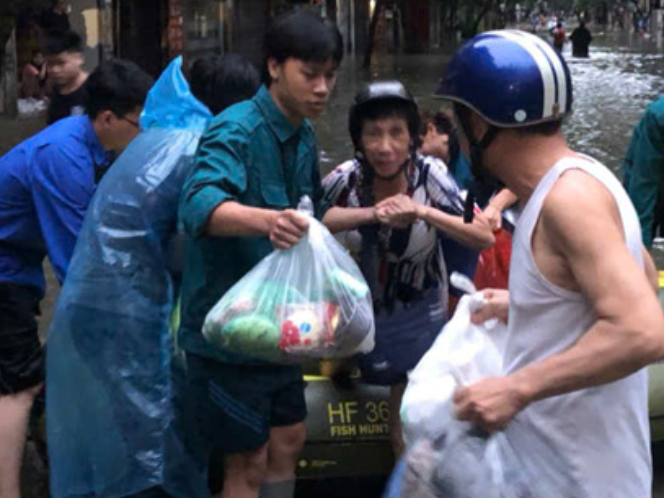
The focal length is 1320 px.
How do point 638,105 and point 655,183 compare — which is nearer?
point 655,183

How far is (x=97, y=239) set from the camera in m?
3.63

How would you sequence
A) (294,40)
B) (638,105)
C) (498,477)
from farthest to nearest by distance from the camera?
(638,105)
(294,40)
(498,477)

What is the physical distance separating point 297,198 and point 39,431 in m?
1.59

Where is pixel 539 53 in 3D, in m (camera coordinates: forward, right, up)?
(2.40, 0.38, 0.36)

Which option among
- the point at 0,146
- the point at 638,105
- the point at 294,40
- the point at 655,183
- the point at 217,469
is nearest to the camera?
the point at 294,40

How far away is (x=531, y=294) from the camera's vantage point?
2.40 meters

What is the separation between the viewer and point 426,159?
14.1 ft

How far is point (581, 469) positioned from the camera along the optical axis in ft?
7.80

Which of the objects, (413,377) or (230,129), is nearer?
(413,377)

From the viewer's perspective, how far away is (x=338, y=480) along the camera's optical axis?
4.42 metres

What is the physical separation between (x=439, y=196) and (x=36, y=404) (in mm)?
1581

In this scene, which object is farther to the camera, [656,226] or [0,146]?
[0,146]

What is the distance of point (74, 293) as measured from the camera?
3627mm

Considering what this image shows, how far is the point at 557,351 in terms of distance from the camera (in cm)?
239

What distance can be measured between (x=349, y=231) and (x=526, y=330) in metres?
1.50

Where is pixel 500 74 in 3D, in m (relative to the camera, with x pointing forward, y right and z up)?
(2.37, 0.31, 0.32)

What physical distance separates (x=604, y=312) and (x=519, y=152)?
1.20 ft

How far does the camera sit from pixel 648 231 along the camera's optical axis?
239 inches

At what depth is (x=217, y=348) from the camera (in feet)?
11.5

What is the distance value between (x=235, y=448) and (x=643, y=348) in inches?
66.9

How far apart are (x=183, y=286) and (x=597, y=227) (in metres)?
1.64

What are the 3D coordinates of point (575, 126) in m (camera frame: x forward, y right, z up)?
(17.88, 3.34, 1.68)
